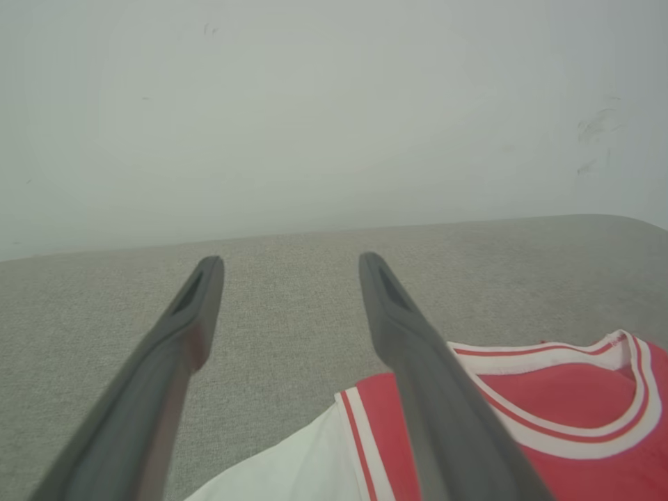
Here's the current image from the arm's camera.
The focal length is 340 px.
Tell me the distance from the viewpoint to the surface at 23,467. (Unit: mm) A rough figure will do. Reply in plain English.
The surface at 23,467 sits about 193 mm away.
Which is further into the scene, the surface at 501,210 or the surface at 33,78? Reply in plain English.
The surface at 501,210, it's more distant.
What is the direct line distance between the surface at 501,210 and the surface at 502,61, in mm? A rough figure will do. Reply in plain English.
My estimate is 301 mm.
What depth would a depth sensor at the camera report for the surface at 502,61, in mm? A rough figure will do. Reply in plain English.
About 595 mm.
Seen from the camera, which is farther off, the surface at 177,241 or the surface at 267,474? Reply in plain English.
The surface at 177,241 is further.
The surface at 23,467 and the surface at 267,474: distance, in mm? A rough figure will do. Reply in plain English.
About 155 mm, straight-line.
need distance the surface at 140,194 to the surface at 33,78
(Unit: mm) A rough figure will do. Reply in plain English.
Roughly 220 mm in a straight line.
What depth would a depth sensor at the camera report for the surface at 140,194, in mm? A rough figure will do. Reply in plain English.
The camera is 557 mm from the surface at 140,194.
